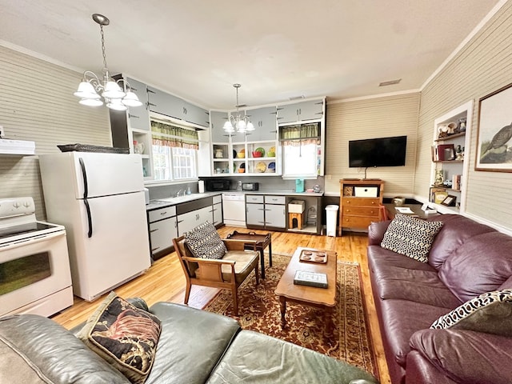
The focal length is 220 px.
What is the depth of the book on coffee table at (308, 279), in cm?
197.0
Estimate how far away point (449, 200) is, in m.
2.853
